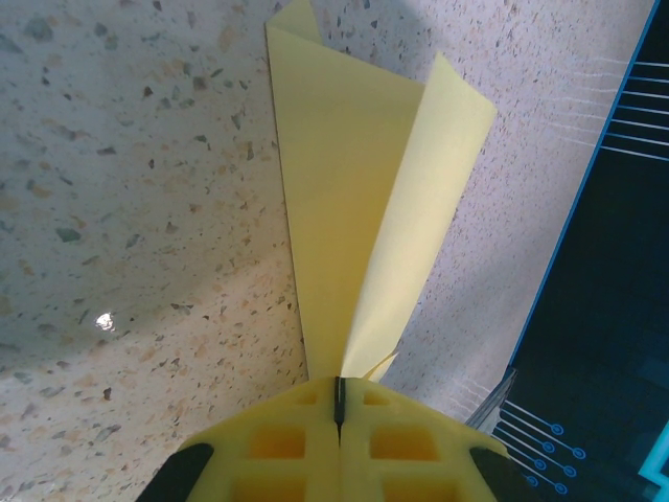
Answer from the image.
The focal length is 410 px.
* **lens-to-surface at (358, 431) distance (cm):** 6.7
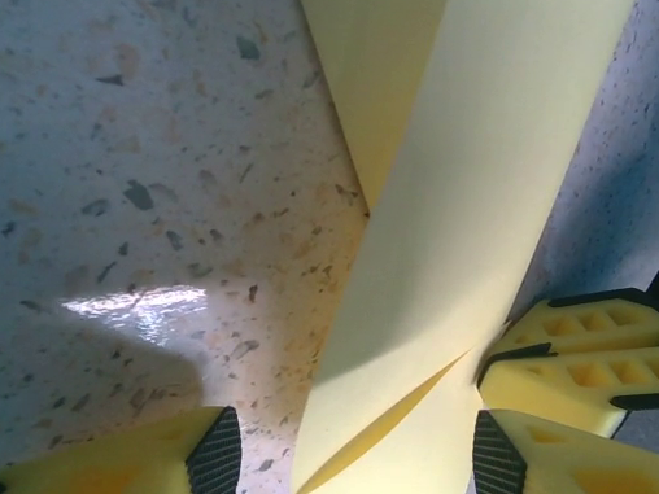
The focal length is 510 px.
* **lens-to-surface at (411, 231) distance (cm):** 11.4
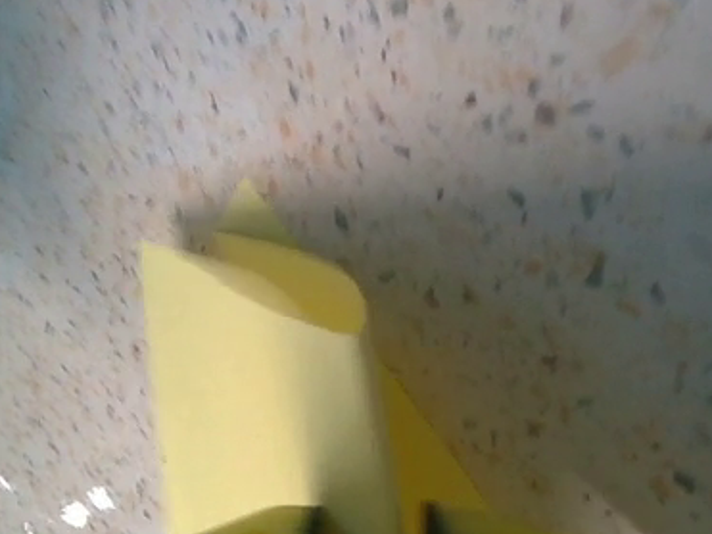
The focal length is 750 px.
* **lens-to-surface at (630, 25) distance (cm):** 8.7
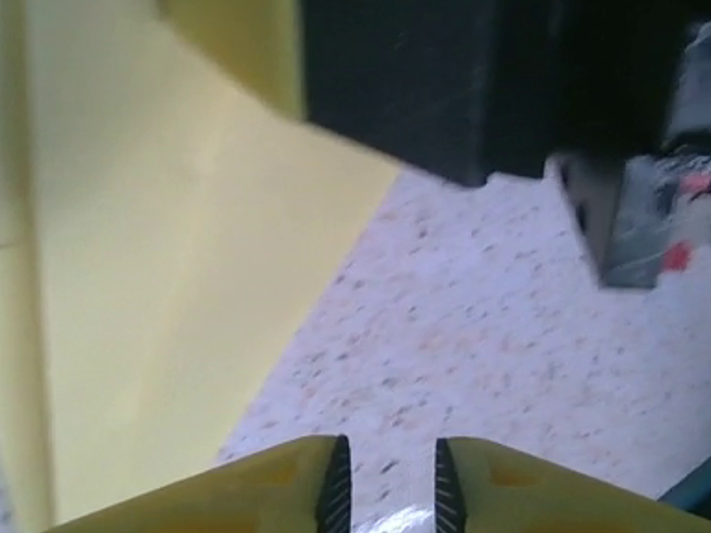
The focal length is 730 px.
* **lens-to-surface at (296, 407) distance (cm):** 19.4
